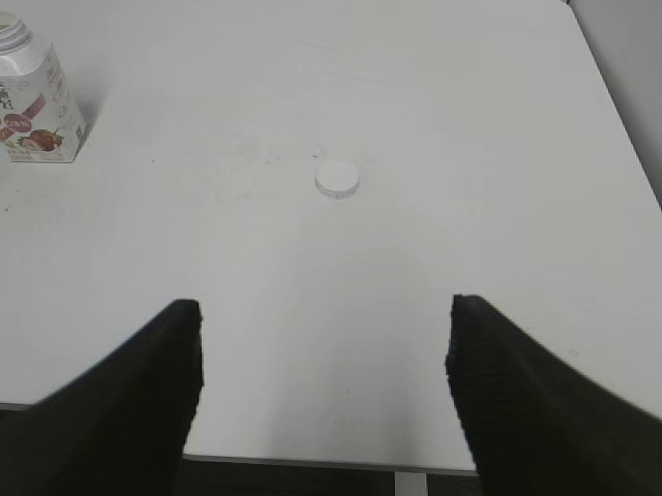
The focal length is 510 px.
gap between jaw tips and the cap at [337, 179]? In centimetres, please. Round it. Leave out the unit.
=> 33
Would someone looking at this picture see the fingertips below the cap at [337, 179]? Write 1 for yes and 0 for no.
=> 1
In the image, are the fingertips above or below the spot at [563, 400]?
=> above
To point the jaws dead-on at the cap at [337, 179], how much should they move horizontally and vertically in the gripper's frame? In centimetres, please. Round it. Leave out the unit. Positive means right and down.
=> (1, 7)
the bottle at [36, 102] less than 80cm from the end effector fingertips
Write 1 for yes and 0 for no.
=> 1
